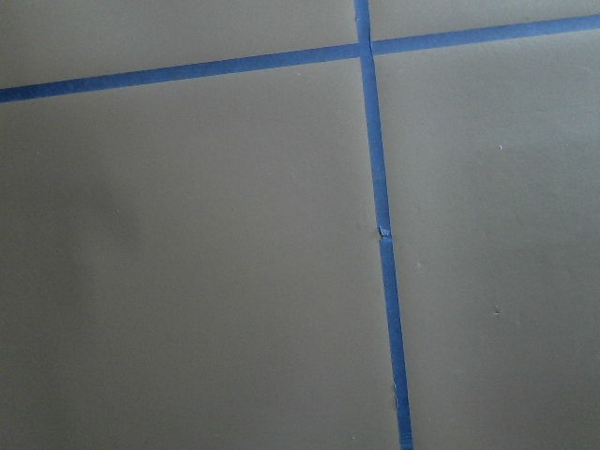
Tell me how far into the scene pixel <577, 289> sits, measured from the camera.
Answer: The estimated depth of pixel <577, 289> from the camera is 32.6 centimeters.
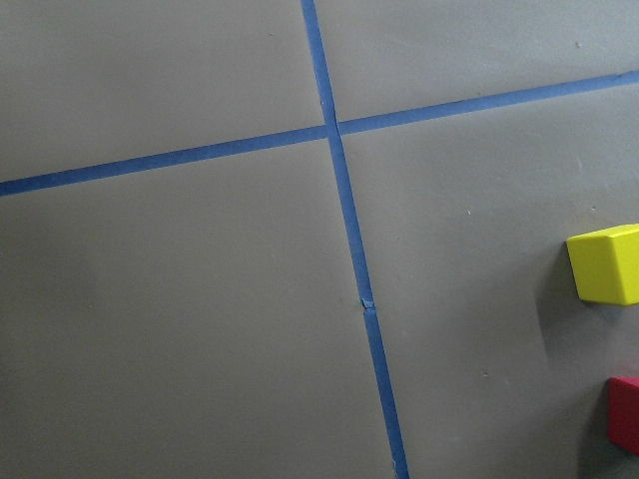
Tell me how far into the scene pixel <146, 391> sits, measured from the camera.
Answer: The estimated depth of pixel <146, 391> from the camera is 33.0 centimeters.
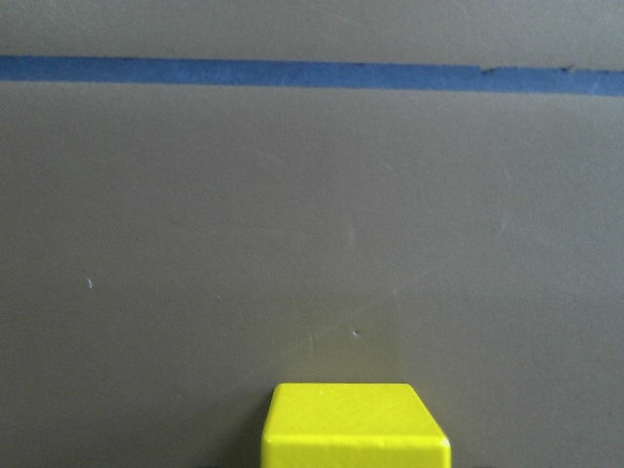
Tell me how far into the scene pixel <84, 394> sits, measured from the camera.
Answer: The estimated depth of pixel <84, 394> from the camera is 16.8 centimeters.
